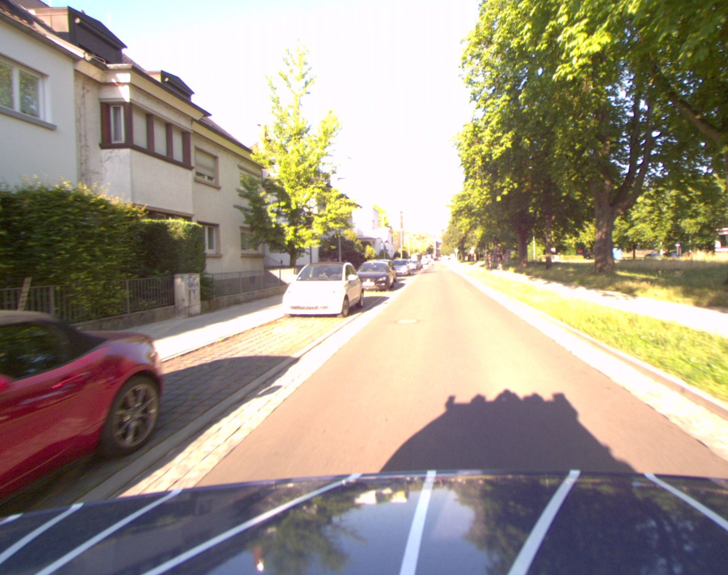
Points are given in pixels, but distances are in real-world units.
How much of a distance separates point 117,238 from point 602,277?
18.2 meters

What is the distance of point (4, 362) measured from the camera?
10.2 ft

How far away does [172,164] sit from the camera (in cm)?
1533

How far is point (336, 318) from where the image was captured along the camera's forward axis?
12.3 meters

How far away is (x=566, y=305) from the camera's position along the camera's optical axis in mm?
10770

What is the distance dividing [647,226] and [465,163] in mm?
48841

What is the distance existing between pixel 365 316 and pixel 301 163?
10.6 metres

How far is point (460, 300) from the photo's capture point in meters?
15.7

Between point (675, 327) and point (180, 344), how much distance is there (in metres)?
9.49

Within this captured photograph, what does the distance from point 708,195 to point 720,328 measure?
13.9 m

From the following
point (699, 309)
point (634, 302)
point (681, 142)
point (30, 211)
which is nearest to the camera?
point (30, 211)

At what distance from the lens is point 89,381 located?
11.7ft

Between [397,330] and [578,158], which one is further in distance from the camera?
[578,158]

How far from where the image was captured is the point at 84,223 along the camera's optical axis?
30.4 ft

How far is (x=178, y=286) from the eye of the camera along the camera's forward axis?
11.7 m

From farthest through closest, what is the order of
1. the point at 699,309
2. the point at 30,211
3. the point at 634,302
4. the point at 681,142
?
1. the point at 681,142
2. the point at 634,302
3. the point at 699,309
4. the point at 30,211

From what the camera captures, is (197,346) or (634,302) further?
(634,302)

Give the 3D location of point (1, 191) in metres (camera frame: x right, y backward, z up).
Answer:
(-6.40, -8.80, 1.78)

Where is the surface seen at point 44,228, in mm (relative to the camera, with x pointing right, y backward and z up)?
(-5540, -8571, 1101)

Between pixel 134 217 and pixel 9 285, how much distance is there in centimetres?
316

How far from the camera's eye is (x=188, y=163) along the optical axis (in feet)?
54.5

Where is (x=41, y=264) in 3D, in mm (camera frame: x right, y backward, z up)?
(-5569, -8578, 456)

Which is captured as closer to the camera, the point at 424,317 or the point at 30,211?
the point at 30,211
